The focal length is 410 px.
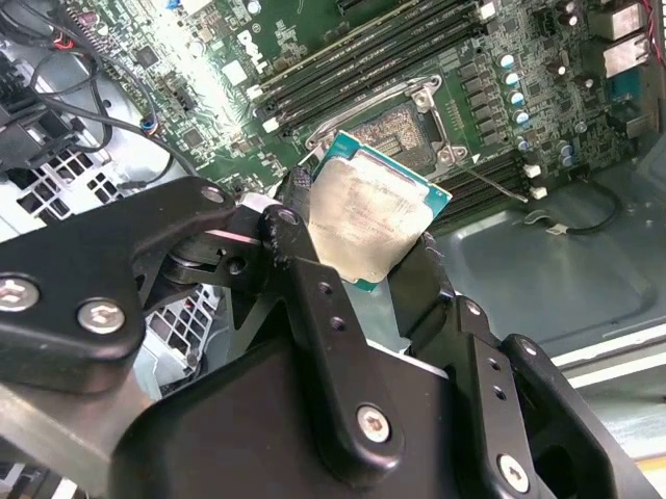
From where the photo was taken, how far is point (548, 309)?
0.246 meters

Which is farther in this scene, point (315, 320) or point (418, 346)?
point (418, 346)

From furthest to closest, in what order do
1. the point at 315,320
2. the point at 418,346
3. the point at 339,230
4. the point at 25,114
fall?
the point at 25,114 > the point at 339,230 > the point at 418,346 > the point at 315,320

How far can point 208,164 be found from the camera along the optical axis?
31.1 cm

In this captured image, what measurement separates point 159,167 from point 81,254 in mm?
283

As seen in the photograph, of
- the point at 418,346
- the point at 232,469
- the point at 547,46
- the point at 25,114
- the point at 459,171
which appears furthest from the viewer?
the point at 459,171

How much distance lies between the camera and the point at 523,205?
321 mm

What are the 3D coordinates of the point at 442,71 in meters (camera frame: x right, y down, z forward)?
(0.074, -0.116, 0.270)

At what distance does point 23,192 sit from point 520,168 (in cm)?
33.3

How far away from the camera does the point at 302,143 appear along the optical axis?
0.301 meters

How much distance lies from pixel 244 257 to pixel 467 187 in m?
0.251

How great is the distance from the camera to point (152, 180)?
32.5cm

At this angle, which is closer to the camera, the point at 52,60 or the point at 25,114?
the point at 25,114

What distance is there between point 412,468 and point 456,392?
2.5cm

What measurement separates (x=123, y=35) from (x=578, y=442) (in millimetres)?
310

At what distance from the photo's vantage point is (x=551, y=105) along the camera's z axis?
0.282 metres

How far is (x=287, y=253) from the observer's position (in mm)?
97

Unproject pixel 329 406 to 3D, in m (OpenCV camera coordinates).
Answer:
(0.000, 0.024, 0.062)

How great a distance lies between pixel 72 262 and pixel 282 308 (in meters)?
0.040

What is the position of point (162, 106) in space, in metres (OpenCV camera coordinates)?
(-0.117, -0.099, 0.287)

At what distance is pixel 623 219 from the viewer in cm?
26.7

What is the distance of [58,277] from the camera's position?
0.062 meters

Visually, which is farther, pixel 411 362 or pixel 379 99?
pixel 379 99
